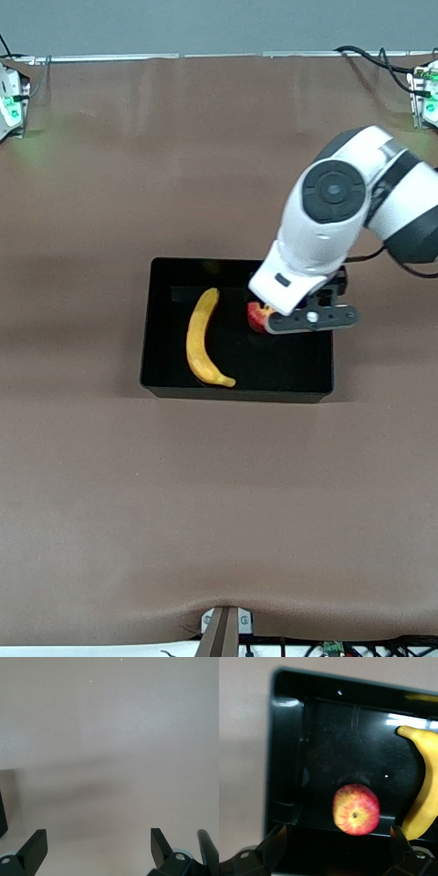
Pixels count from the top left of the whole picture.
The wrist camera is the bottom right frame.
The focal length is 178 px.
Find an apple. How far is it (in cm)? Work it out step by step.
Position in the image: (355, 809)
Edges: (332, 809), (379, 809)
Span in the image = 379 - 332 = 47 px
True span ≈ 6.6 cm
Distance = focal length × true span / span in the image = 178 × 6.6 / 47 = 25.0 cm
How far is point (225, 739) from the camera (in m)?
0.283
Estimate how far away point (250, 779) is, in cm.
29.8
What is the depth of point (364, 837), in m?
0.315
